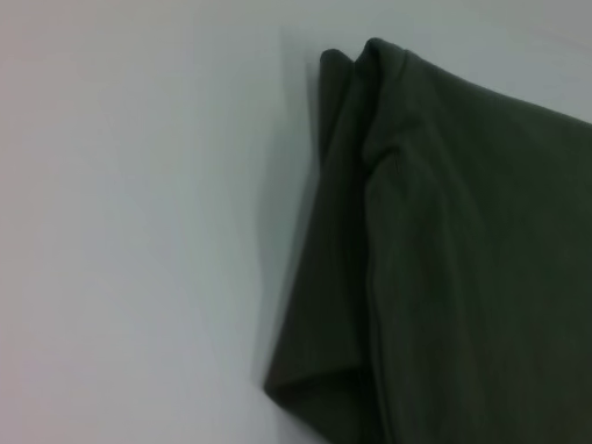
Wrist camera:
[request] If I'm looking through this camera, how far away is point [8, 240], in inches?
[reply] 8.0 in, roughly.
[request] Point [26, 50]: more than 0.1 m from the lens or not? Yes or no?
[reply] Yes.
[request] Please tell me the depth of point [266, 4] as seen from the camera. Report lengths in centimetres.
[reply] Close to 30.2 cm.
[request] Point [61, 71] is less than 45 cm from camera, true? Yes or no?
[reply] Yes.
